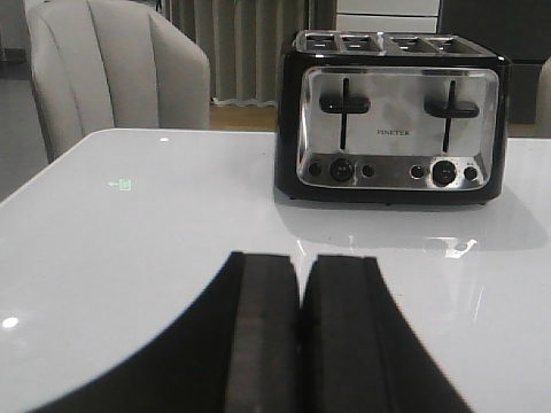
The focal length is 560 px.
**Question:** Point (540, 283) is how far from the camera in m? Digits only.
**Answer:** 0.498

**Question:** Estimate the camera's range to point (191, 343). Measure in m. Digits only.
**Answer:** 0.084

**Question:** Next, the distance between point (394, 394) and point (168, 76). Measure in m. Digits only.
**Answer:** 1.595

**Question:** Checking: how far is point (309, 174) from point (191, 343) in m? Digits only.
**Answer:** 0.553

**Question:** If you stretched a string from point (458, 131) straight to point (540, 283), how long would it be in m? Digits only.
**Answer:** 0.188

**Question:** closer one? point (386, 119) / point (394, 394)
**Answer:** point (394, 394)

